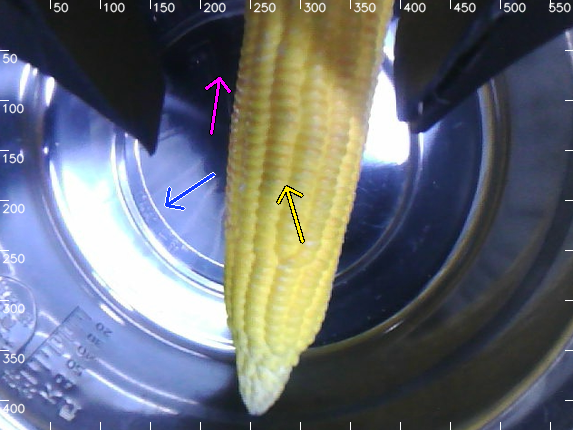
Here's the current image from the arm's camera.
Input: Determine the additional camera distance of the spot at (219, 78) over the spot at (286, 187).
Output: 56 mm
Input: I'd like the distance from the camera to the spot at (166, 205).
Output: 194 mm
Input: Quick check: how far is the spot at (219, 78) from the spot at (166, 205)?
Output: 58 mm
